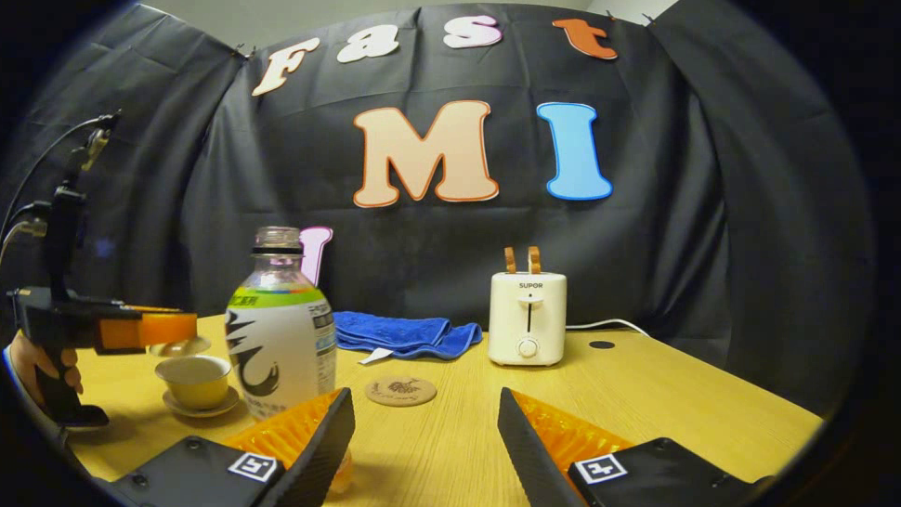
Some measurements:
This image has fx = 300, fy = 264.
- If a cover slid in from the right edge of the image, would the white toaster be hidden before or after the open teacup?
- Before.
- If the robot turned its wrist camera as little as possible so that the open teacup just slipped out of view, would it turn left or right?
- Right.
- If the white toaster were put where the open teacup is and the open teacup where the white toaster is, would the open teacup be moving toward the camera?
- No.
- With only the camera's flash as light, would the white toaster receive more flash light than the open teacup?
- No.
